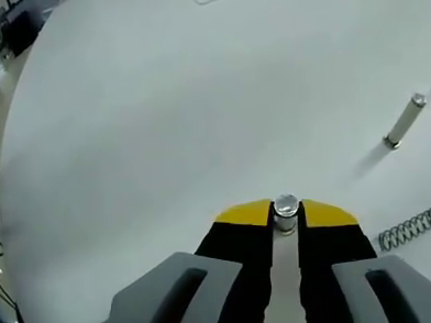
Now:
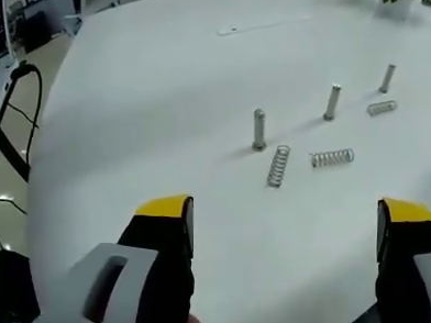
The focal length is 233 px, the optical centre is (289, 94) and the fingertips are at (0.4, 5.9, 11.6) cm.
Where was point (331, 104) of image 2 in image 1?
[402, 126]
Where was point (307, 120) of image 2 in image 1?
[363, 153]
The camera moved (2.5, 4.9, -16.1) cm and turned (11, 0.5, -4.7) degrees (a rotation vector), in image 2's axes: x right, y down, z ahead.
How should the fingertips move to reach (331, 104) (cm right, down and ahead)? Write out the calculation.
In image 1: (402, 126)
Lens distortion: noticeable, but triangulation still works here
With the camera's turn undone = (402, 126) rotated by (-11, -0.5, 4.7) degrees = (400, 183)
Disparity in y = 183 - 104 = 79 px
Pixels from centre = 183 - 94 = 89 px
Depth = (focal length * move down - pixels from centre * move ahead) / disparity = (233 * 4.9 - 89 * (-16.1)) / 79 = (1141.7 - (-1432.9)) / 79 = 2574.6 / 79 = 32.6 cm
Right of the camera = (x - centre x) * depth / focal length = (331 - 289) * 32.6 / 233 = 5.9 cm
Down from the camera = (y - centre y) * depth / focal length = (104 - 94) * 32.6 / 233 = 1.4 cm
From the fingertips = (right, down, depth) - fingertips = (5.9, 1.4, 32.6) - (0.4, 5.9, 11.6) = (5.5, -4.5, 21.0) cm
Would the fingertips close on that exact spot? no
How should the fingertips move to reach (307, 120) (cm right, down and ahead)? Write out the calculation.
In image 1: (363, 153)
Lens distortion: small
With the camera's turn undone = (363, 153) rotated by (-11, -0.5, 4.7) degrees = (359, 210)
Disparity in y = 210 - 120 = 90 px
Pixels from centre = 210 - 94 = 116 px
Depth = (focal length * move down - pixels from centre * move ahead) / disparity = (233 * 4.9 - 116 * (-16.1)) / 90 = (1141.7 - (-1867.6)) / 90 = 3009.3 / 90 = 33.4 cm
Right of the camera = (x - centre x) * depth / focal length = (307 - 289) * 33.4 / 233 = 2.6 cm
Down from the camera = (y - centre y) * depth / focal length = (120 - 94) * 33.4 / 233 = 3.7 cm
From the fingertips = (right, down, depth) - fingertips = (2.6, 3.7, 33.4) - (0.4, 5.9, 11.6) = (2.2, -2.2, 21.8) cm
Would the fingertips close on that exact spot? no
